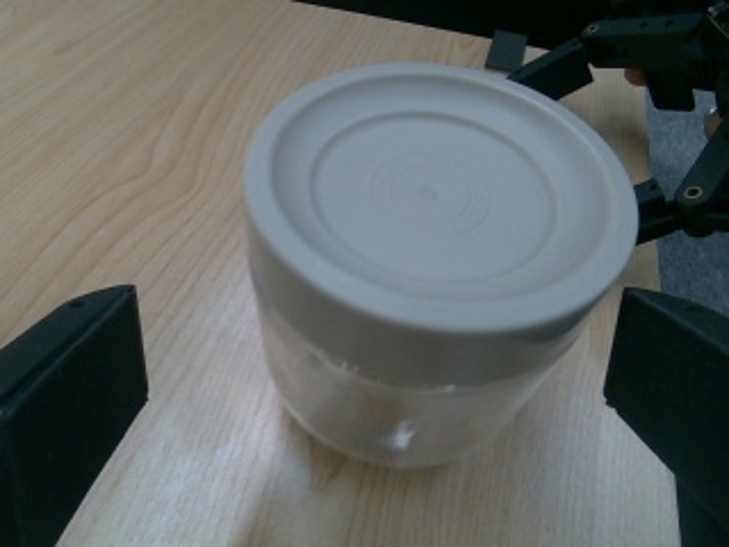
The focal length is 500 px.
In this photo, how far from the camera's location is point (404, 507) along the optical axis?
5.65 inches

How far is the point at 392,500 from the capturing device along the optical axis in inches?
5.69

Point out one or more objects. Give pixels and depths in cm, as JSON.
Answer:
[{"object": "jar", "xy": [436, 260], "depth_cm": 9.5}]

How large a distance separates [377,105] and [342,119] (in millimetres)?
10

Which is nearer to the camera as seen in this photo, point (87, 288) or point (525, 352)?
point (525, 352)

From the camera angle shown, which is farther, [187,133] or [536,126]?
[187,133]

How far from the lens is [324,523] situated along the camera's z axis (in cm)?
13.9

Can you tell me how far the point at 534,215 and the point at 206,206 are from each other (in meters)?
0.150

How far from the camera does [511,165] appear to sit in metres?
0.114

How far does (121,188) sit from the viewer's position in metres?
0.214

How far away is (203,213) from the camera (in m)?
0.208

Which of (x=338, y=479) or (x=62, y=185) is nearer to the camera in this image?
(x=338, y=479)

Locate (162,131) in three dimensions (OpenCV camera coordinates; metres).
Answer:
(-0.100, -0.071, 0.240)

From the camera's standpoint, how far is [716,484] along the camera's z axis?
0.073m

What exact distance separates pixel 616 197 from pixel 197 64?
0.253 meters

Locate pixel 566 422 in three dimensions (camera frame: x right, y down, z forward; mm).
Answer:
(65, 48, 164)

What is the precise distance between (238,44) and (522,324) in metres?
0.278

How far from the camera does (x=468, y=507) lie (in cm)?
14.5
